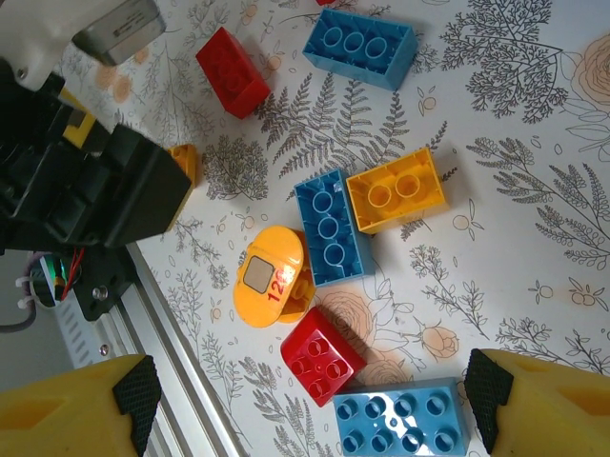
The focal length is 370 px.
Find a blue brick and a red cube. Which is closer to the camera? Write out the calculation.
Blue brick: pixel (363, 48), depth ~ 22.2 cm
Red cube: pixel (240, 88), depth ~ 26.7 cm
Compare the depths: 22.2 < 26.7
Answer: blue brick
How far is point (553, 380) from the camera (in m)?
0.072
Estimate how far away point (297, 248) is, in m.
0.213
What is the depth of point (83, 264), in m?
0.349
